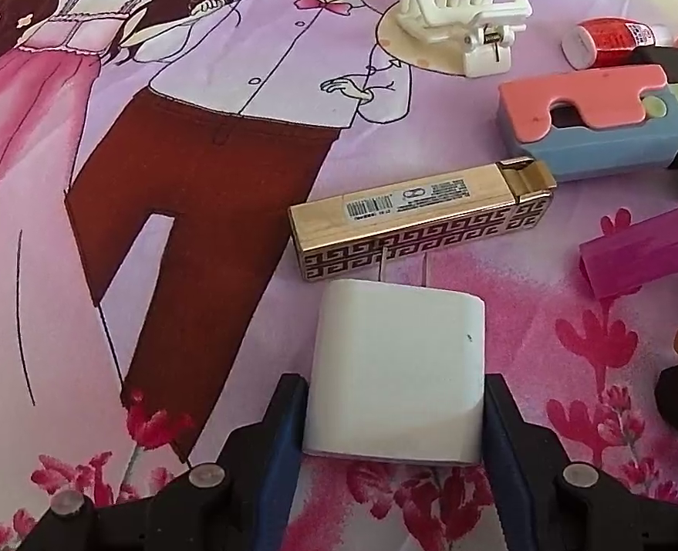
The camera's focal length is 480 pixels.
[request] Out of the point at column 537, row 188 and the point at column 627, row 56, which is closer in?
[reply] Should be the point at column 537, row 188.
[request] Which is farther from the spot the photo was taken from, the point at column 348, row 147 or the point at column 461, row 328?
[reply] That would be the point at column 348, row 147.
[request] How far away does the point at column 8, row 323 sit from the point where this was shot in centimeters?
[reply] Estimated at 12 centimetres.
[request] Estimate how far from the lens the point at column 227, row 418 is. Answer in centimeters.
[reply] Depth: 12 centimetres.
